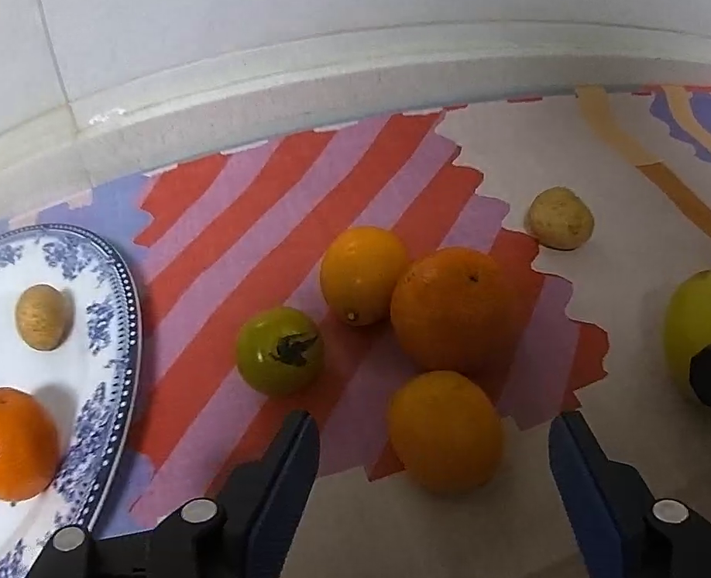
camera distance difference the small brown fruit at pixel (561, 219) vs the green tomato-like fruit at pixel (279, 349) (cm): 3.9
measured depth of the blue-rimmed plate at pixel (118, 314) (cm): 17.9
real distance the spot at (558, 249) to the spot at (482, 407) (cm): 10.5
spatial distance the small brown fruit at pixel (561, 219) to the small orange at pixel (448, 423) (cm): 11.0
the small orange at pixel (448, 423) camera range (cm): 12.3
farther object (the spot at (453, 520) | the spot at (269, 301)): spot at (269, 301)
range the blue-rimmed plate at pixel (118, 314) to the spot at (453, 520) (cm): 14.7
the spot at (558, 249) depth from viewpoint (cm): 20.0
